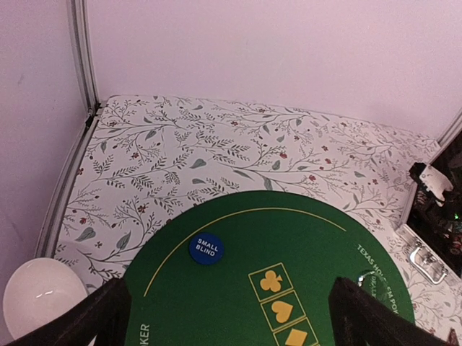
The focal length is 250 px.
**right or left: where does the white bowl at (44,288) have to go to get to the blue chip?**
right

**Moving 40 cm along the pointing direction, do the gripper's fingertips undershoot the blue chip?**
no

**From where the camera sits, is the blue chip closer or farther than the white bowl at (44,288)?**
farther

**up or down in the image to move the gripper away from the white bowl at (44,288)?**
up

